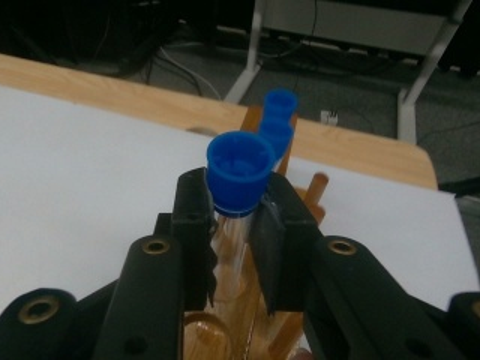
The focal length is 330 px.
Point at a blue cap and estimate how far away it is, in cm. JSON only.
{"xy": [281, 99], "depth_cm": 17.0}
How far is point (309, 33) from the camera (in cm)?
148.5
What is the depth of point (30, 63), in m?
0.492
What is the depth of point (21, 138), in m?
0.336
